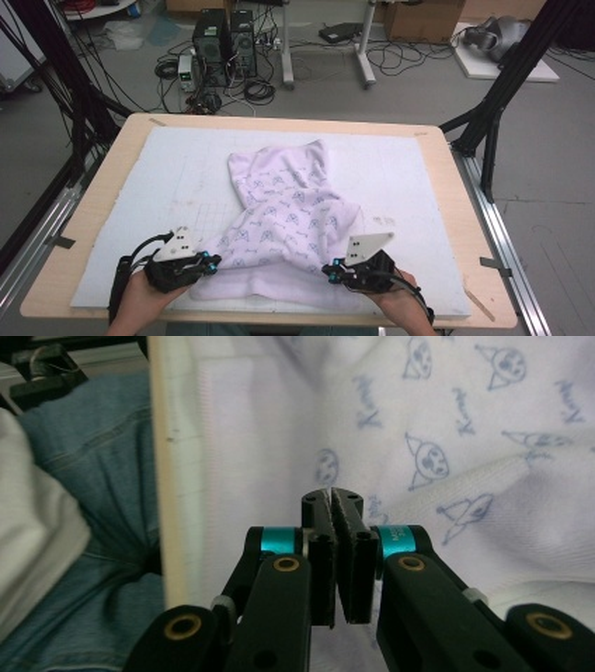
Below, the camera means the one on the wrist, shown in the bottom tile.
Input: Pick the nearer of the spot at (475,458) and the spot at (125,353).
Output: The spot at (475,458) is nearer.
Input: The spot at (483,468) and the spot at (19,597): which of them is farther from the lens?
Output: Farther: the spot at (19,597)
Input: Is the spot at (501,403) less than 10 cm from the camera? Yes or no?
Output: No
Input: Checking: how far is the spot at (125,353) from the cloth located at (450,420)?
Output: Somewhere around 139.9 cm.
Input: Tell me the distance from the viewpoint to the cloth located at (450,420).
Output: Approximately 18.8 cm.
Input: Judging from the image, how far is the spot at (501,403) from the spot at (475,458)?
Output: approx 4.9 cm
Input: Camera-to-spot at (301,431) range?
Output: Its depth is about 18.7 cm.
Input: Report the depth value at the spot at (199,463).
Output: Approximately 17.6 cm.
